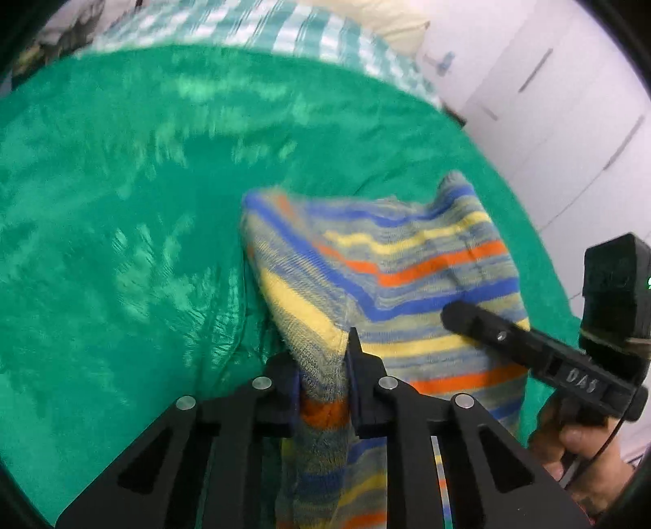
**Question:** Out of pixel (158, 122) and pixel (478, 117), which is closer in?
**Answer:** Pixel (158, 122)

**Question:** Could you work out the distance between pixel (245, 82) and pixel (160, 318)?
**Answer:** ~39.0 cm

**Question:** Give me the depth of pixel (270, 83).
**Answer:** ~33.7 cm

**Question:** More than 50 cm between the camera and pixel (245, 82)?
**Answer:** No

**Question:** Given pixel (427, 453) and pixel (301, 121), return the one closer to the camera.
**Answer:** Pixel (427, 453)

